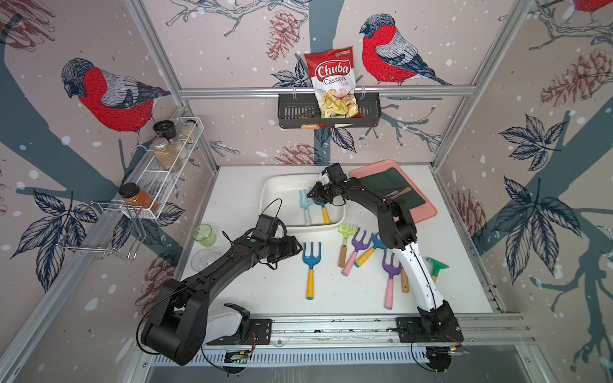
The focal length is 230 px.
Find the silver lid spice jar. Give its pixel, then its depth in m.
(166, 154), 0.728 m
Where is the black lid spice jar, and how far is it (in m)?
(166, 129), 0.745 m
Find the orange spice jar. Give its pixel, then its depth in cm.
(131, 193), 59.5 cm
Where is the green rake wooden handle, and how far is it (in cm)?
(346, 231), 97.7 cm
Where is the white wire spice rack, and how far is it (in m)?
(147, 196), 0.647 m
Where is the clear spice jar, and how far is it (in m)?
(187, 131), 0.866 m
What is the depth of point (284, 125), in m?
0.936
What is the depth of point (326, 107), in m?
0.888
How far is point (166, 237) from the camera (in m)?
0.892
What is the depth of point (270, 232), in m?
0.707
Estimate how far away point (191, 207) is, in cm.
110.3
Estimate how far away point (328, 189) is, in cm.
94.8
